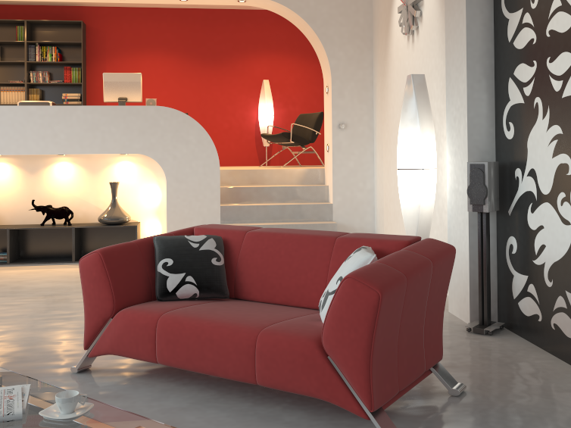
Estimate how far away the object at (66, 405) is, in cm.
228.7
